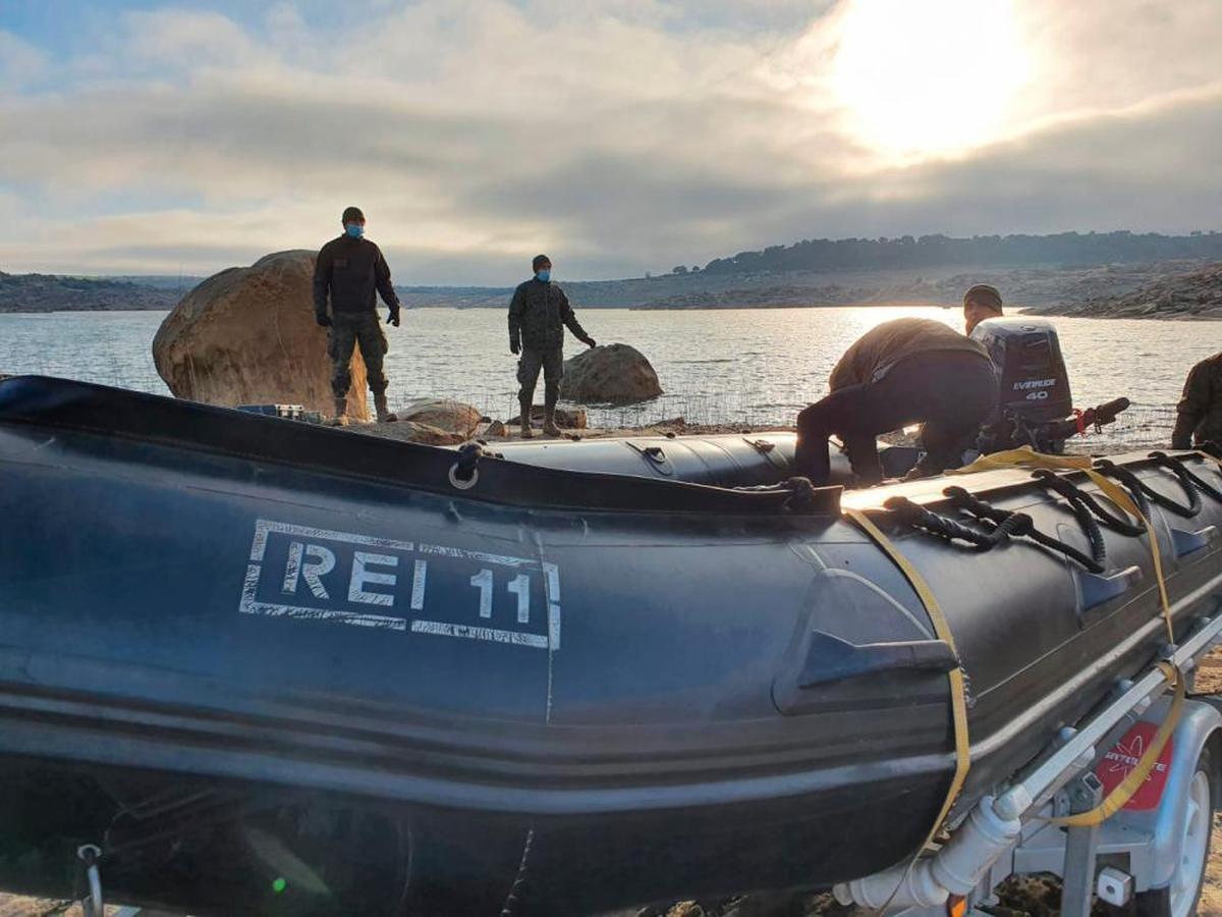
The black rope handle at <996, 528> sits 2.99 m from the camera.
